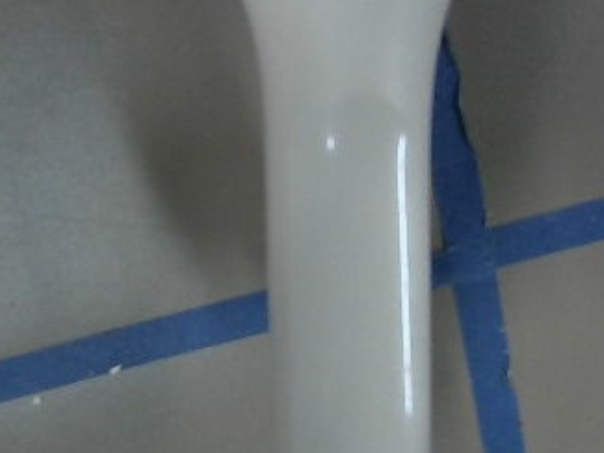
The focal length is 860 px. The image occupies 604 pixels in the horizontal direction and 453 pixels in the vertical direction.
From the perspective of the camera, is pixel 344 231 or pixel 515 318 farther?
pixel 515 318

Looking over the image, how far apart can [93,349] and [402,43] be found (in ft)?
0.34

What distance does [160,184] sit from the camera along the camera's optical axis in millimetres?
173

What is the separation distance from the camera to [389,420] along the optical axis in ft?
0.39

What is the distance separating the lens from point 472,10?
0.556 ft

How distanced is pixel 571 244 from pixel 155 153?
0.302 ft

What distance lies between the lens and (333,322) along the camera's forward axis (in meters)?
0.12

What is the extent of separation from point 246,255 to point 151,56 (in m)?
0.05

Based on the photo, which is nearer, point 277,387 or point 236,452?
point 277,387

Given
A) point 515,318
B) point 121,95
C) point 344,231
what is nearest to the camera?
point 344,231

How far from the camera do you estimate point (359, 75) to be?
0.368ft

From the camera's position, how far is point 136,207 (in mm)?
174

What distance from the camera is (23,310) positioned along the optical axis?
179 mm

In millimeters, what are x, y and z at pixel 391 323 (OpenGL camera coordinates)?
(12, -13, -117)

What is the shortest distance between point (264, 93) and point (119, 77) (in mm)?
55

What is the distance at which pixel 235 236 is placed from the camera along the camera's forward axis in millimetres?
179

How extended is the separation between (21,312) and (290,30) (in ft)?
0.32

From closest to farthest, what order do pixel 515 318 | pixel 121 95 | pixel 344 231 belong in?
pixel 344 231
pixel 121 95
pixel 515 318

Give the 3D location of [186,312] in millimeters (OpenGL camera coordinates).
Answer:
(-25, -18, -184)

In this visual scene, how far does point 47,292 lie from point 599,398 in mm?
128

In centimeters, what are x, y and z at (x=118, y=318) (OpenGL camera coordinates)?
(-3.9, -1.9, -18.2)

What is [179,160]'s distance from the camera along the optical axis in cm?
17.2

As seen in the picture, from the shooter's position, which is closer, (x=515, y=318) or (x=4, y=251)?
(x=4, y=251)
